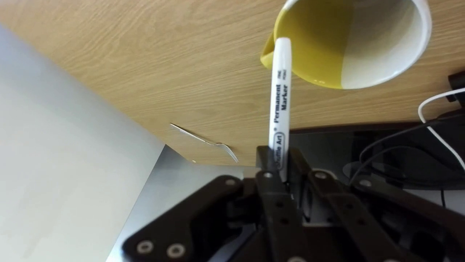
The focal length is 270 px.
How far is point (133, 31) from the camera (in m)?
0.422
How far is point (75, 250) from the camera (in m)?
0.811
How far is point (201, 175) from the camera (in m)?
1.027
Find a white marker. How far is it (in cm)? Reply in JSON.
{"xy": [281, 73], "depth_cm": 14.8}
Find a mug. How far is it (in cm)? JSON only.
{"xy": [360, 38], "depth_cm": 24.7}
